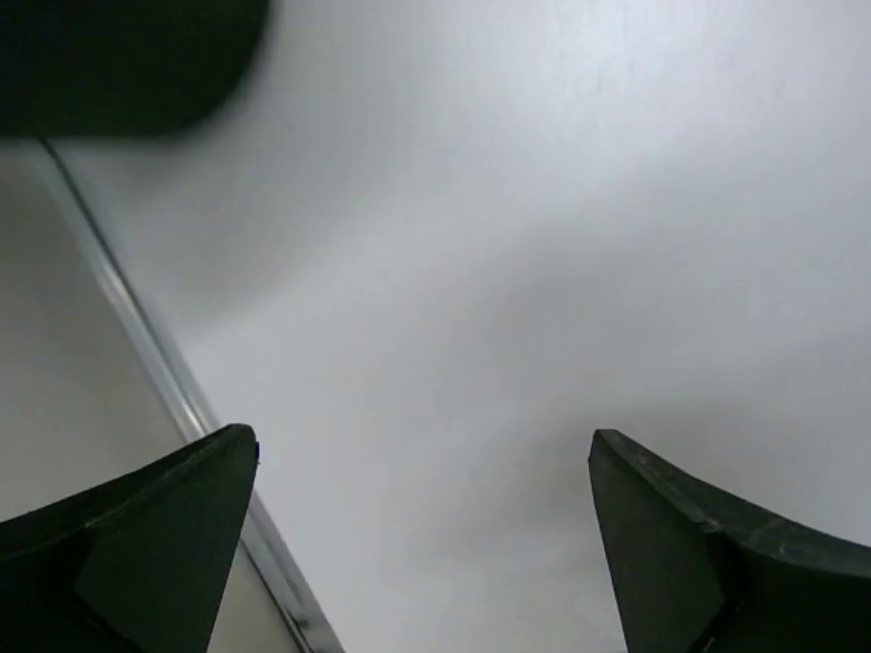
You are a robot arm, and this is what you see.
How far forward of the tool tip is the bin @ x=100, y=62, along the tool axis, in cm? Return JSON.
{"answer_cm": 14.8}
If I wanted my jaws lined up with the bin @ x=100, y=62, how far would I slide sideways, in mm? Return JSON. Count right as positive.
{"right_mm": -122}
